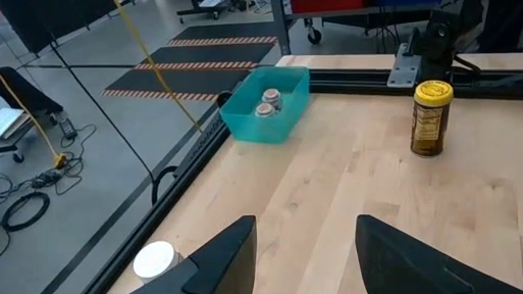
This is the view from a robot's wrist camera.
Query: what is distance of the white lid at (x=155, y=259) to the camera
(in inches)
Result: 13.5 in
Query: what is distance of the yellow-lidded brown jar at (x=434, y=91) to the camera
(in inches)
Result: 18.1 in
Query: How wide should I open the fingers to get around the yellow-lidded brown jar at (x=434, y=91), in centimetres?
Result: 4.8 cm
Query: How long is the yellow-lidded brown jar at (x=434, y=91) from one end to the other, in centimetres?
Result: 11.4 cm
